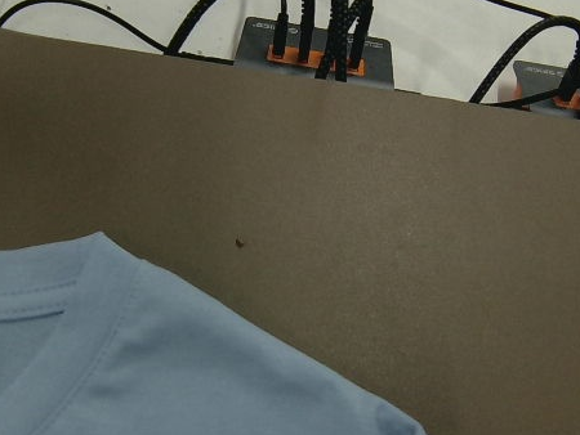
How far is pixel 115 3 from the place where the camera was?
0.392 metres

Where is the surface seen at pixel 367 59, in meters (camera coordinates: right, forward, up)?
(0.046, 0.355, 0.094)

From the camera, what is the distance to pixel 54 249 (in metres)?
0.205

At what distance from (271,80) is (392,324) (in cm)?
11.2

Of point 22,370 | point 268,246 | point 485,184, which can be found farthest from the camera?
point 485,184

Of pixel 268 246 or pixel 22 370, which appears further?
pixel 268 246

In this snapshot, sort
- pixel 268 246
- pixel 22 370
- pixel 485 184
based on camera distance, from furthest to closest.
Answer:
pixel 485 184 → pixel 268 246 → pixel 22 370

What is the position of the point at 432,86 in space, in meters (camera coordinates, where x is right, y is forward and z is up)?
(0.093, 0.389, 0.086)

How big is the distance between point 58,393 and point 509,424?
0.475ft

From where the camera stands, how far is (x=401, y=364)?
0.658 feet

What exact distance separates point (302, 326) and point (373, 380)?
0.029 meters

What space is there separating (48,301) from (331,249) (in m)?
0.098

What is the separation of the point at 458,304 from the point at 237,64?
19.1 centimetres

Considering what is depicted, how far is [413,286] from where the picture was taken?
0.702 ft

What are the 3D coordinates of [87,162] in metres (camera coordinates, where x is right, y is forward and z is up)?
(-0.075, 0.222, 0.020)

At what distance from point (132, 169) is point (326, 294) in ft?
0.281

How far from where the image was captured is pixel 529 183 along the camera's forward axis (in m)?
0.239

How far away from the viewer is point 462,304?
0.213 m

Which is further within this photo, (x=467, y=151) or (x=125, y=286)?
(x=467, y=151)

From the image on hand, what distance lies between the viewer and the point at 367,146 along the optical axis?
239 mm

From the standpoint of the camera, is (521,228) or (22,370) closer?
(22,370)

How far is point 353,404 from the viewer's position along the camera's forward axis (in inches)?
7.43

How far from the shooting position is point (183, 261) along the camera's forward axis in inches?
8.22
